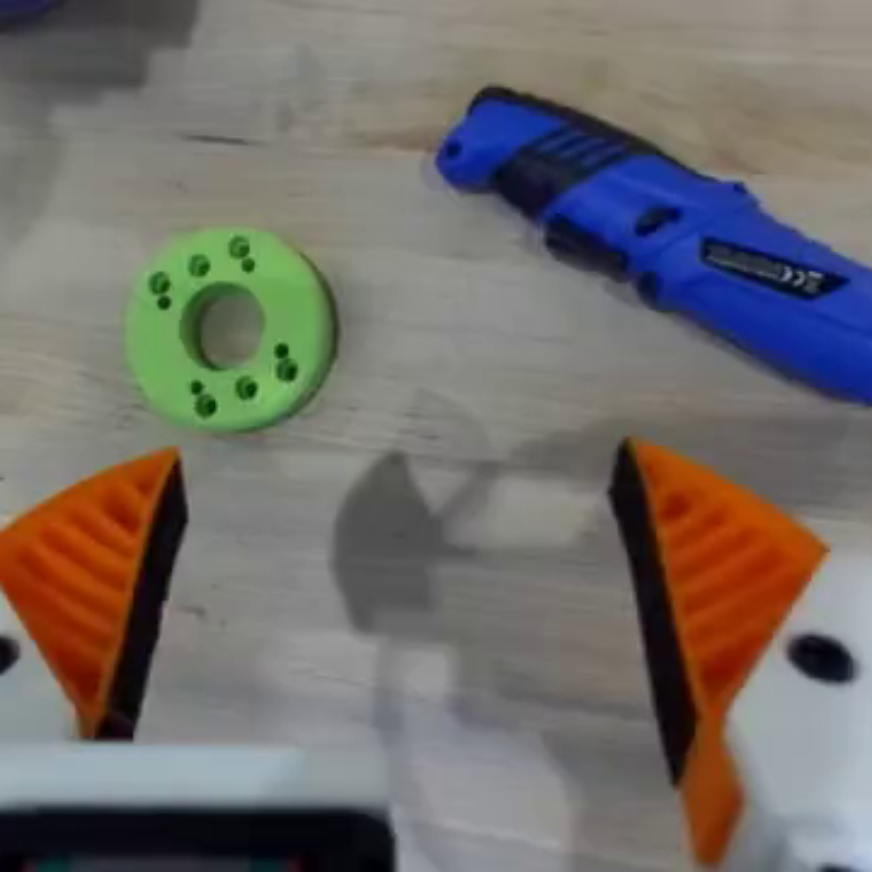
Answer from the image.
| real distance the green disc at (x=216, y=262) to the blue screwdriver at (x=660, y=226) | 181 millimetres |
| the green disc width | 91 millimetres |
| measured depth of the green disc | 379 millimetres |
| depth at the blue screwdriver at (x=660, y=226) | 332 millimetres |
